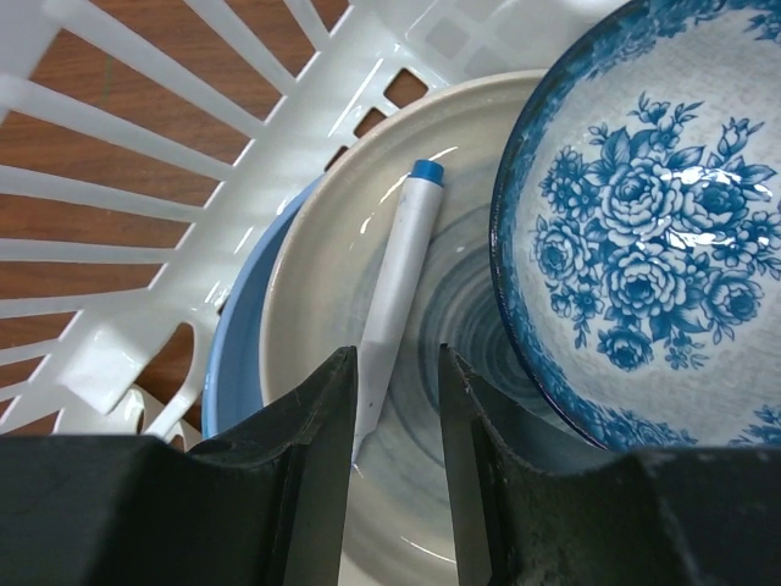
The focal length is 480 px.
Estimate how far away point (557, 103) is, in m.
0.11
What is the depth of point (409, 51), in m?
0.21
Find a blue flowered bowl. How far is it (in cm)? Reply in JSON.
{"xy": [636, 219], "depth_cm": 15.4}
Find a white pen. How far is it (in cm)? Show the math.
Position in the image: (421, 192)
Edges: (369, 305), (408, 316)
Span in the image = √((408 - 369)² + (316 - 305)²) = 41 px
Physical span ≈ 1.4 cm
Depth = focal length × physical span / span in the image = 480 × 1.4 / 41 = 16.4 cm
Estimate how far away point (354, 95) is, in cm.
21.5
